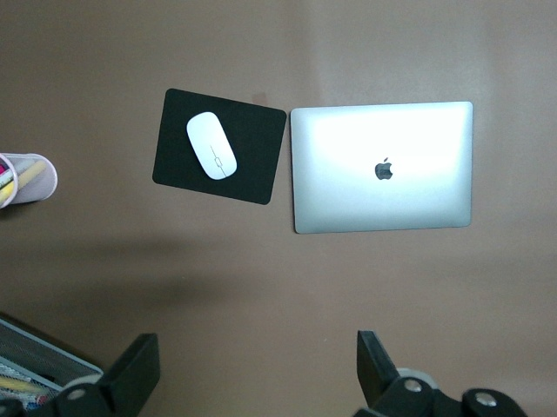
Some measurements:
the point at x=67, y=298 depth from viewpoint = 60.4 cm
d(the point at x=238, y=175, the point at x=80, y=244) = 30.8 cm
camera range to the point at x=159, y=30 = 54.9 cm
the point at x=80, y=244 camera depth = 59.2 cm
the point at x=171, y=45 camera range = 55.2 cm
the point at x=238, y=175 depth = 57.6 cm
the point at x=228, y=98 z-depth = 56.1 cm
camera depth of the point at x=38, y=180 = 54.4 cm
